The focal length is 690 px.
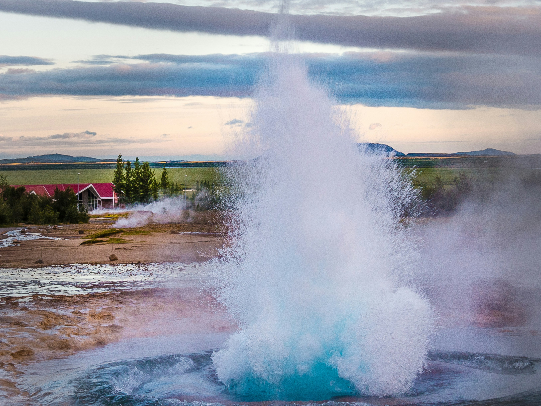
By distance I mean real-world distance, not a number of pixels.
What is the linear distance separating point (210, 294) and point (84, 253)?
48.6 ft

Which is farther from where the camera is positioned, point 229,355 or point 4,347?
point 4,347

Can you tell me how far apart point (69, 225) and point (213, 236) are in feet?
50.5

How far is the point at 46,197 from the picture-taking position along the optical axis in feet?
192

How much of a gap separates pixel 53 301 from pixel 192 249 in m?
16.3

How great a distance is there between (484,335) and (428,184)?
121 ft

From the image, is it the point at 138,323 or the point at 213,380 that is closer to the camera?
the point at 213,380

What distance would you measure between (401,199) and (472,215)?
30.0 metres

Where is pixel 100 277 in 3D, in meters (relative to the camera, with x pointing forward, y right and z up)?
(23.87, -5.83, -2.54)

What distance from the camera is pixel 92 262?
94.8 feet

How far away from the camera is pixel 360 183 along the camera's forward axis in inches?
426

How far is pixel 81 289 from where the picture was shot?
814 inches

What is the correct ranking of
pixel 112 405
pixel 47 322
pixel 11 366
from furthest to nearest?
pixel 47 322 → pixel 11 366 → pixel 112 405

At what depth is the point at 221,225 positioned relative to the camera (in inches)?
2021

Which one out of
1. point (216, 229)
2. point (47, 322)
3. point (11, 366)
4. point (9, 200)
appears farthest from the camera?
point (9, 200)

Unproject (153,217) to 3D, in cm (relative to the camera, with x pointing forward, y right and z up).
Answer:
(5877, -994, -121)

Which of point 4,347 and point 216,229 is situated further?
point 216,229

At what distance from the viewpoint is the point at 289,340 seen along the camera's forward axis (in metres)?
10.6

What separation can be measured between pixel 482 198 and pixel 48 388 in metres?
37.1

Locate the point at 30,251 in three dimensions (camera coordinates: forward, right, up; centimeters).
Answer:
(3283, -1132, -229)

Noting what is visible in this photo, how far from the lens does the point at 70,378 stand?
424 inches

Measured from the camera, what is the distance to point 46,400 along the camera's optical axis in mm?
9636

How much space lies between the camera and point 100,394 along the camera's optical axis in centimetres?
992
